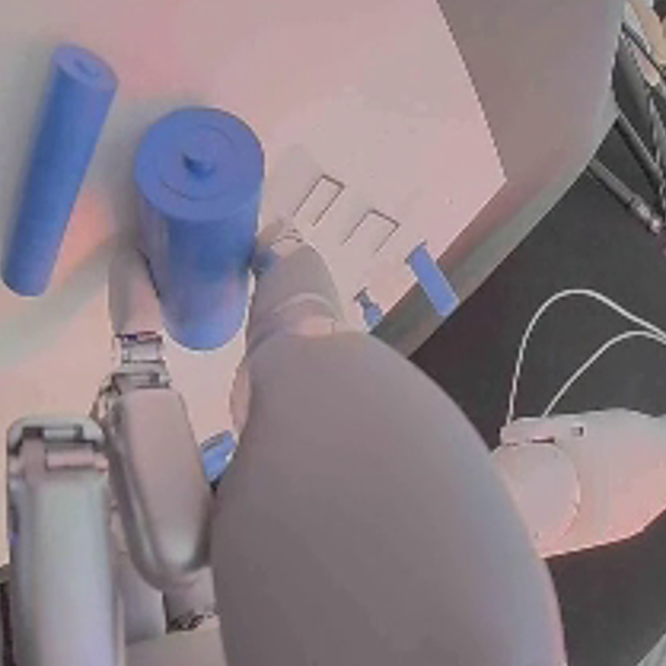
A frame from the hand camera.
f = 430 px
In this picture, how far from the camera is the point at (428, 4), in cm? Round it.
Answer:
Approximately 14 cm.
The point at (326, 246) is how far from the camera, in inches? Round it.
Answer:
Approximately 7 in.
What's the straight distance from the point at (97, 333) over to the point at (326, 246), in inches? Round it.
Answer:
Approximately 4 in.
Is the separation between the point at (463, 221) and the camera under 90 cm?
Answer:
Yep.
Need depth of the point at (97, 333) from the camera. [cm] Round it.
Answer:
Approximately 14 cm.
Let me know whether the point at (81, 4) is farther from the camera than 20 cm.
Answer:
Nope.
